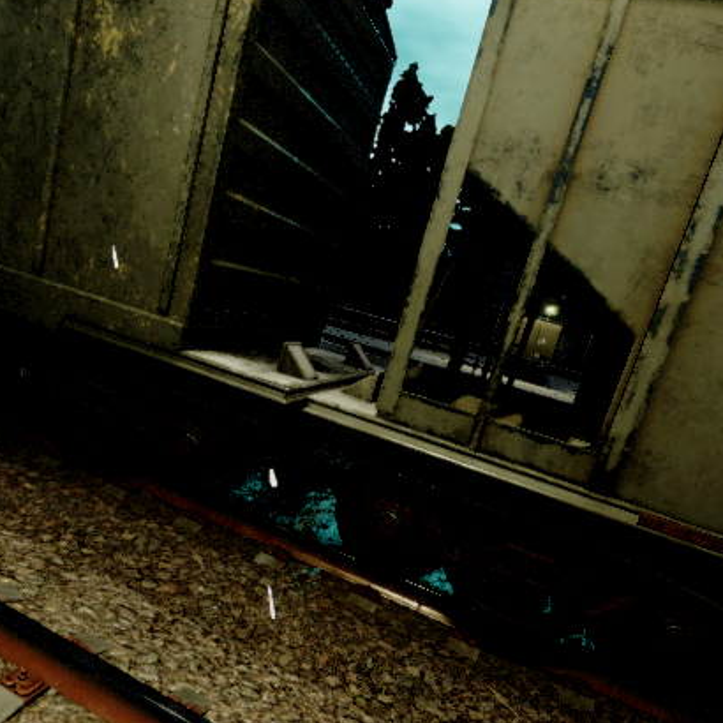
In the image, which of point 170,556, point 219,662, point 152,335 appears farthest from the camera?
point 152,335

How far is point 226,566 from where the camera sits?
13.7 ft

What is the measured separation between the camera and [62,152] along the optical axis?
4.66 m

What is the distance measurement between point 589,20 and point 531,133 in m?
0.65

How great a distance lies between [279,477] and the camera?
6424 millimetres

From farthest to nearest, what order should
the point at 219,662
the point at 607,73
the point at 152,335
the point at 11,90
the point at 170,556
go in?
the point at 11,90 → the point at 152,335 → the point at 170,556 → the point at 607,73 → the point at 219,662

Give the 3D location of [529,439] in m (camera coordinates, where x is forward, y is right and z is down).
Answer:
(3.66, 1.07, 0.53)

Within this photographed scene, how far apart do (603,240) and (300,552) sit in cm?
319

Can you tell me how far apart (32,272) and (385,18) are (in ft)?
14.4

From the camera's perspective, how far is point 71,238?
4.67 metres

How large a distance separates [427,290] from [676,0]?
2.01 meters

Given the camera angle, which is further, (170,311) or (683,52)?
(170,311)

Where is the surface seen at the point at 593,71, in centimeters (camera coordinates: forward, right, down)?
(349, 131, -163)

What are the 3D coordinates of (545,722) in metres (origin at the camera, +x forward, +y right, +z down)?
(3.45, 1.16, 2.30)

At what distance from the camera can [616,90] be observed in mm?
3492

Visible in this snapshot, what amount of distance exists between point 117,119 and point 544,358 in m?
29.7

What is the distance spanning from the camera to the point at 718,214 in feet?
10.8

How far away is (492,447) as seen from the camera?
3735 millimetres

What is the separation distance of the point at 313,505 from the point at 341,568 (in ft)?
4.80

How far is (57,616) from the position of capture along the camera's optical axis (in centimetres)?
311

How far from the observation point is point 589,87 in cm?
349

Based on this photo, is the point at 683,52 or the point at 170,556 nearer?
the point at 683,52
